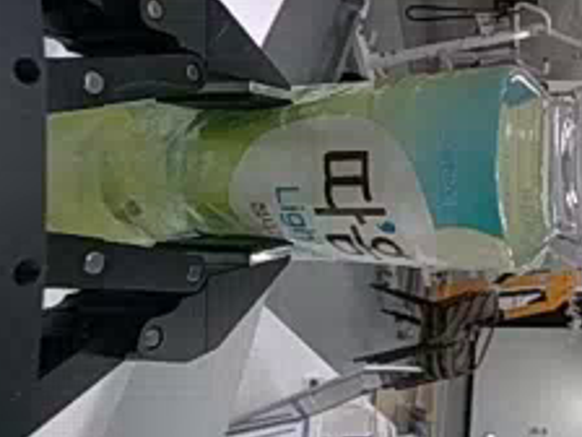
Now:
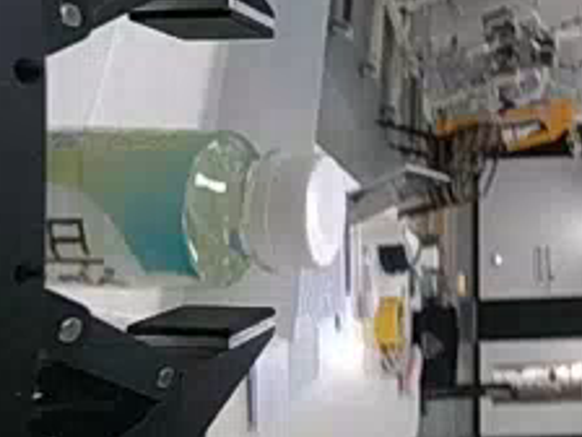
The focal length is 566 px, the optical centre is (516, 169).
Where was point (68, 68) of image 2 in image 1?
out of view
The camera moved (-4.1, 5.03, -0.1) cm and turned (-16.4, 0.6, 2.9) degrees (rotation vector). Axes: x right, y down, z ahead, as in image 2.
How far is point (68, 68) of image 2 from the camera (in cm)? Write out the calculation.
In image 1: out of view, so can't triangulate
Depth by eye: about 33.7 cm
